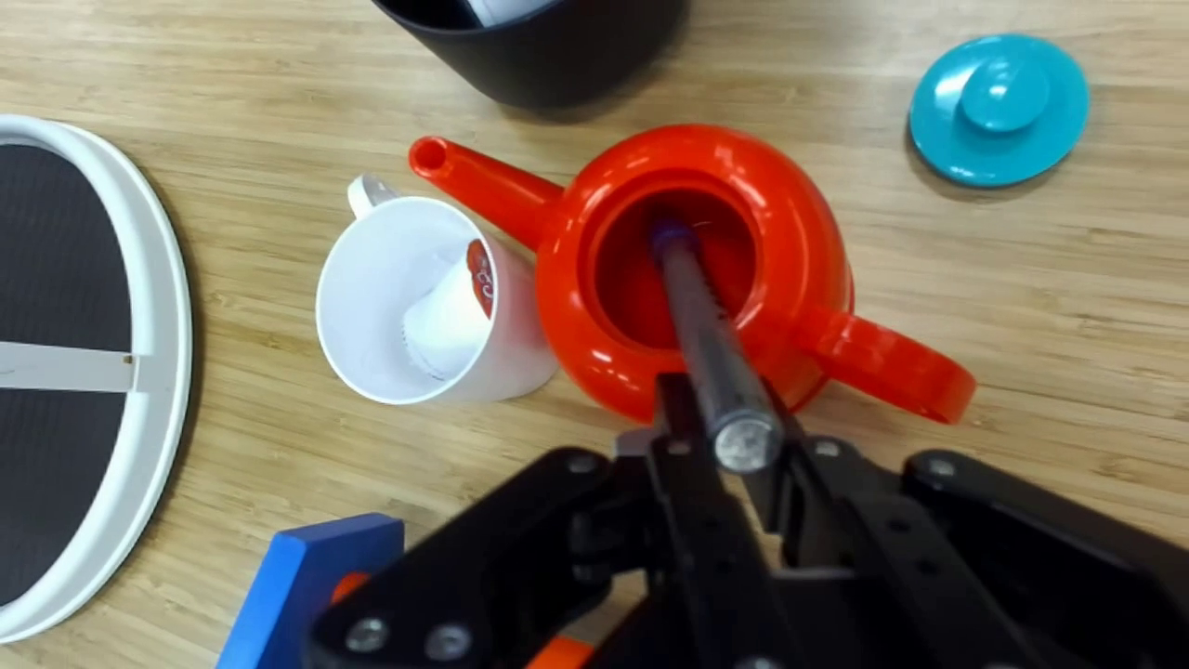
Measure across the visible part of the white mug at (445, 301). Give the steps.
Physical size ≈ 7.0 cm
Opposite edges: (412, 403), (472, 220)
Size in the image = sqrt((472 - 412)^2 + (403 - 220)^2) = 193 px
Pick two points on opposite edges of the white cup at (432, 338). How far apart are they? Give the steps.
Physical size ≈ 7.0 cm
Opposite edges: (412, 403), (471, 220)
Size in the image = sqrt((471 - 412)^2 + (403 - 220)^2) = 192 px
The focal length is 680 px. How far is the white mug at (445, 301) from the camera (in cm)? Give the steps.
Distance = focal length * physical size / size in the image = 680 * 7.0 / 193 = 24.7 cm
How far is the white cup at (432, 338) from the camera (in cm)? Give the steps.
Distance = focal length * physical size / size in the image = 680 * 7.0 / 192 = 24.8 cm
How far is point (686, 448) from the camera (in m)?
0.13
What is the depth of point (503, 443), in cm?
30.7
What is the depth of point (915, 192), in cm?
26.2
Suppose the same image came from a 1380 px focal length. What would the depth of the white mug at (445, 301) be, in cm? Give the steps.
Distance = focal length * physical size / size in the image = 1380 * 7.0 / 193 = 50.1 cm
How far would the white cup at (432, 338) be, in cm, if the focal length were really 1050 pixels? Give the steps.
Distance = focal length * physical size / size in the image = 1050 * 7.0 / 192 = 38.3 cm
